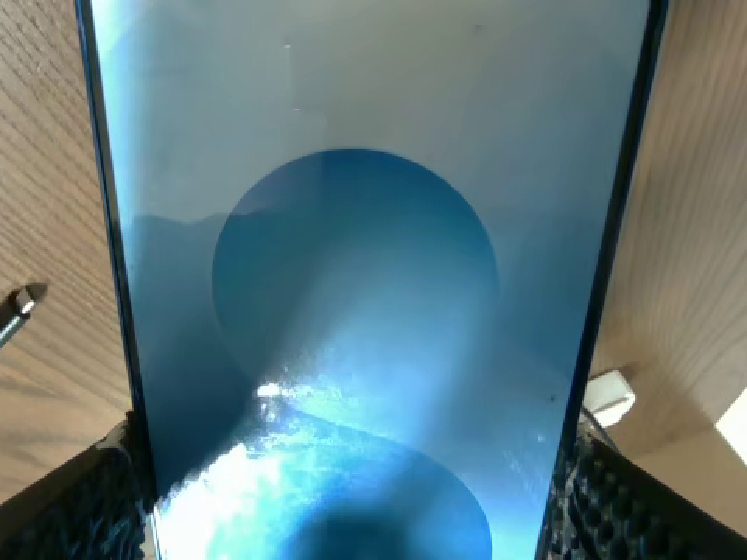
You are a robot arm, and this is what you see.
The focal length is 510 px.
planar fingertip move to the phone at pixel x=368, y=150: Right by 0.3 centimeters, up by 5.7 centimeters
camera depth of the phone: 7.1 centimeters
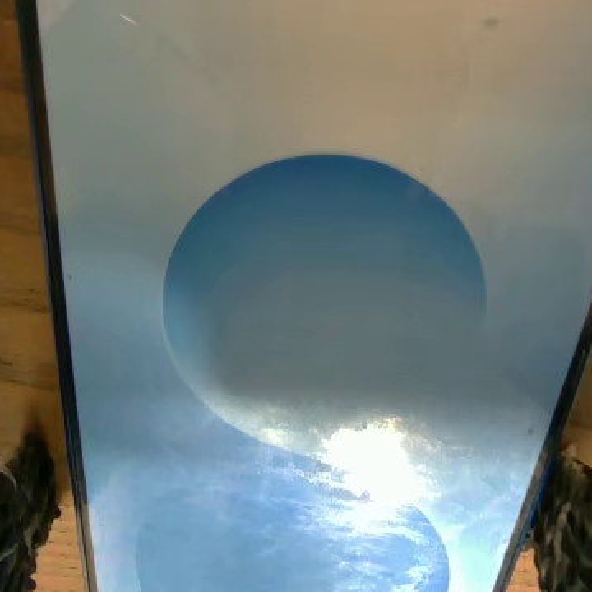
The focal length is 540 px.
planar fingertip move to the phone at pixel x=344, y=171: Right by 0.7 centimeters, up by 5.7 centimeters
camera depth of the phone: 6.7 centimeters
